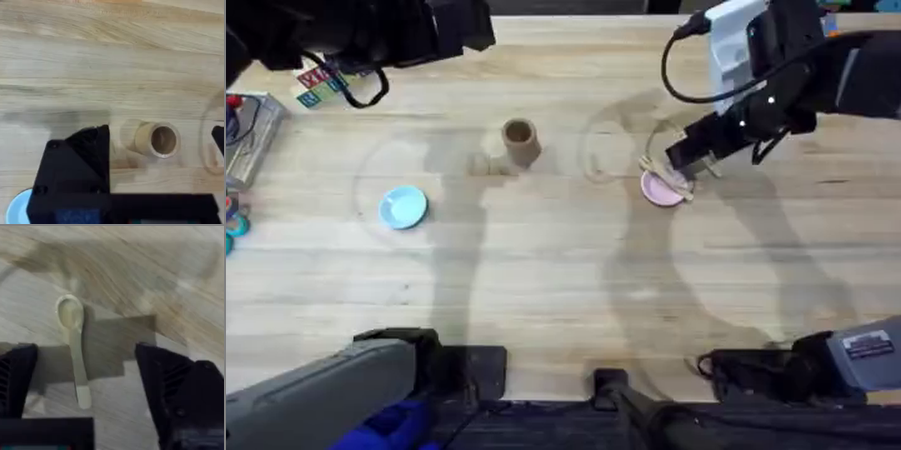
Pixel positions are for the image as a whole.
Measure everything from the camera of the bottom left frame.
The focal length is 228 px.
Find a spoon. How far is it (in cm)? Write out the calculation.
Pixel: (73, 344)
Edge pixels: (68, 294), (82, 408)
Apparent span = √((82 - 68)² + (408 - 294)²) = 115 px
Real span ≈ 11.0 cm
Distance from the camera = focal length × real span / apparent span = 228 × 11.0 / 115 = 21.8 cm
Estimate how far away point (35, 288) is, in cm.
19.4
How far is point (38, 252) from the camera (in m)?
0.187
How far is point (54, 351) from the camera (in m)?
0.210
